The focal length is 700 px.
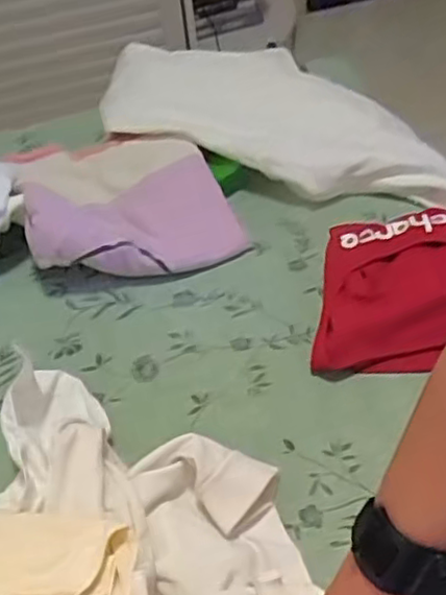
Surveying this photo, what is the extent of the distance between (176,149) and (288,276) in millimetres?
270

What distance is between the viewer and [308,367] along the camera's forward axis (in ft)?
2.64

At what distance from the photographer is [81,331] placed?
871mm

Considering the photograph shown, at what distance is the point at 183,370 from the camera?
2.712ft

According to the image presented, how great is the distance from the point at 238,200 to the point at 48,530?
559mm

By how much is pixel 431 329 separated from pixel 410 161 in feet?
0.95

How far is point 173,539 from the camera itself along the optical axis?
0.63 m

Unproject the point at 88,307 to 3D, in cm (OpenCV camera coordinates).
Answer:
(-17.3, 1.3, 89.7)

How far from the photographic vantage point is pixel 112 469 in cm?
65.1

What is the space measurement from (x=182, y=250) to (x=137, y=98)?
0.33 m

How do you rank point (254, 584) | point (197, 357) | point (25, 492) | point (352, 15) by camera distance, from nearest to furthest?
point (254, 584), point (25, 492), point (197, 357), point (352, 15)

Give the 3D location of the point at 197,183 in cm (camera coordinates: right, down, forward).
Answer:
(-3.5, -15.7, 97.7)

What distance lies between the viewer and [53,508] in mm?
615

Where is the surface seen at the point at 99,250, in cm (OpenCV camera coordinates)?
(-15.3, -5.8, 87.2)

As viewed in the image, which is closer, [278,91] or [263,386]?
[263,386]

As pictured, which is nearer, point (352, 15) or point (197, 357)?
point (197, 357)

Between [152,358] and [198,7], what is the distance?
174.1 centimetres

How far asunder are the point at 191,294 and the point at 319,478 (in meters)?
0.31

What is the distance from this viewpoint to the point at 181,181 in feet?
3.18

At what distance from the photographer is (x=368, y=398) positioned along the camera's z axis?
76.8 cm

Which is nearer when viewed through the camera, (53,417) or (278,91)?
(53,417)

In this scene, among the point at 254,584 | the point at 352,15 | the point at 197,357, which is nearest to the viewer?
the point at 254,584

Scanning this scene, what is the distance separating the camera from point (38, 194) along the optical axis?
902 mm
